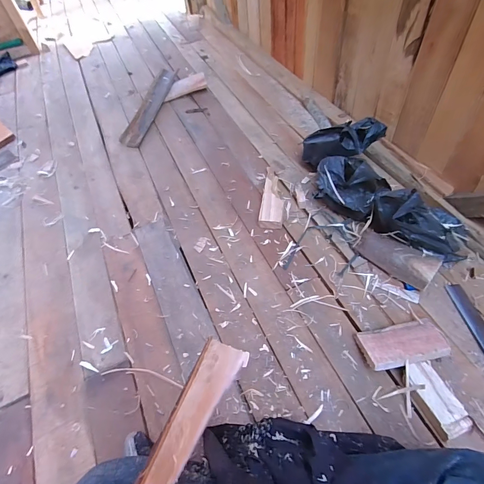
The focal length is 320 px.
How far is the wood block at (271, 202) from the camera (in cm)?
88.0
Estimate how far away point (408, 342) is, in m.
0.587
